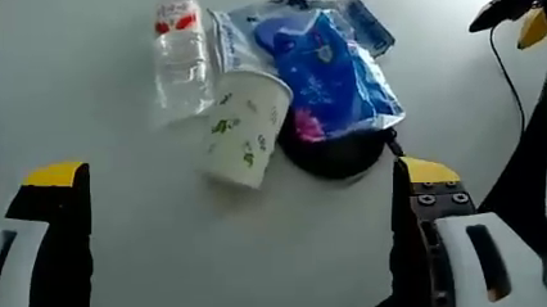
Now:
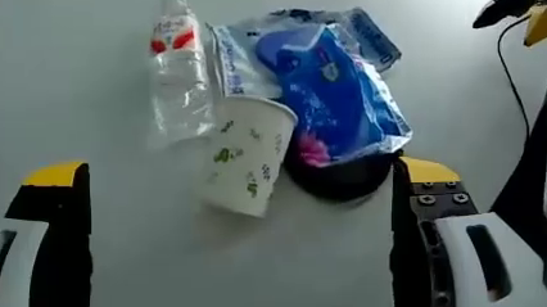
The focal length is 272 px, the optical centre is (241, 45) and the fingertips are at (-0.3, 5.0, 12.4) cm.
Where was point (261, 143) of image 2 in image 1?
[257, 113]
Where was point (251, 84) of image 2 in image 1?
[249, 65]
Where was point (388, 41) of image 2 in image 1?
[382, 28]
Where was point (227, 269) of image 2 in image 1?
[224, 242]
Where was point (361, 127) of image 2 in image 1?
[353, 105]
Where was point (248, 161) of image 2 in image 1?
[245, 130]
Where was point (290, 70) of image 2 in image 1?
[287, 51]
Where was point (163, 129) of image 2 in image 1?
[165, 107]
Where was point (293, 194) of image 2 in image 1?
[289, 169]
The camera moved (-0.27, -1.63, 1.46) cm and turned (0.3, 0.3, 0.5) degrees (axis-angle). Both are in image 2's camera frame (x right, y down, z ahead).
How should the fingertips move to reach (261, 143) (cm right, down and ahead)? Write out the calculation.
Same point in image 1: (257, 113)
Lens distortion: too large to triangulate
Depth ≈ 17.6 cm
Right of the camera ≈ 1.3 cm
Down from the camera ≈ 6.6 cm
Offset = (right, down, depth) - fingertips = (1.3, 6.6, 17.6) - (-0.3, 5.0, 12.4) = (1.6, 1.6, 5.2) cm
If I closed now, would that point be between the fingertips? no
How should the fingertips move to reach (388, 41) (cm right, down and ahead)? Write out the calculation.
Same point in image 1: (382, 28)
Lens distortion: too large to triangulate
Depth ≈ 29.0 cm
Right of the camera ≈ 17.5 cm
Down from the camera ≈ -0.5 cm
Offset = (right, down, depth) - fingertips = (17.5, -0.5, 29.0) - (-0.3, 5.0, 12.4) = (17.8, -5.5, 16.6) cm
If I closed now, would that point be between the fingertips? no
